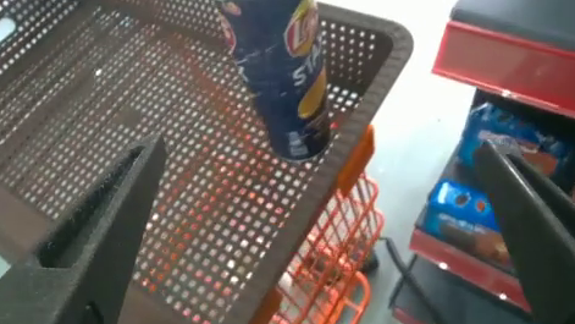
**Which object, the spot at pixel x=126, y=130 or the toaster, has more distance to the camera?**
I can't spot any toaster.

